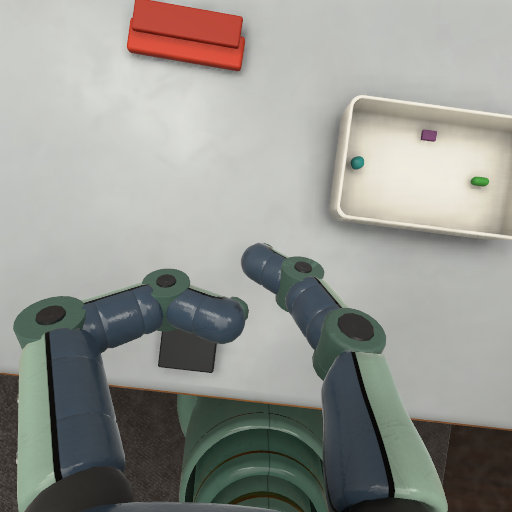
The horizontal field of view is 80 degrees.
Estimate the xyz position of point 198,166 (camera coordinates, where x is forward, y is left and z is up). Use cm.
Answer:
(27.4, 5.2, 8.0)

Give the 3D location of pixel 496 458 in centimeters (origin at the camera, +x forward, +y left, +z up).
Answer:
(108.5, -85.4, -71.9)

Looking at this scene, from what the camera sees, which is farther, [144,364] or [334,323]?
[144,364]

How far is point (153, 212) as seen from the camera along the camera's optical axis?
275 mm

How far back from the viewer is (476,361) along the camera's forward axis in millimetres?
287

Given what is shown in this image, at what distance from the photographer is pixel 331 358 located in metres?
0.061

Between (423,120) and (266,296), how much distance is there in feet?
0.686

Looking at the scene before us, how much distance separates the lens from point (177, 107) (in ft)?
0.892

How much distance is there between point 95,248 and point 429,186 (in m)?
0.307

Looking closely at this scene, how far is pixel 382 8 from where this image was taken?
0.893 feet

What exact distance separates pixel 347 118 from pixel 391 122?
0.053 m

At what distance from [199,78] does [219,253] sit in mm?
156

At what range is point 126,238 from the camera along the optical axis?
0.904 ft

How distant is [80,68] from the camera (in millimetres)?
269

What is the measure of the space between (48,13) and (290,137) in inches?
9.32

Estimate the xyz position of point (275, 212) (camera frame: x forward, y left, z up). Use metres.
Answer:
(0.277, -0.018, 0.039)

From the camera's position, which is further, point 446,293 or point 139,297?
point 446,293

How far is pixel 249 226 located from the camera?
27.7cm

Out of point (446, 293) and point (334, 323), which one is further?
point (446, 293)

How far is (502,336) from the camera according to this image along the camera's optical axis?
0.286 metres
